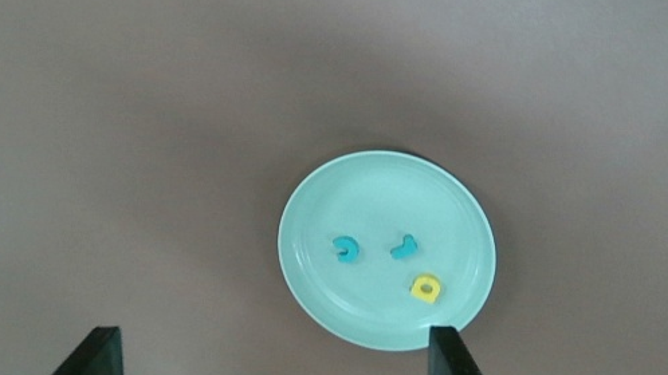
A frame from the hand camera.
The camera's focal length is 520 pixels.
the pale mint-green plate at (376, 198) offset left or right of the jaws: Right 7.1 centimetres
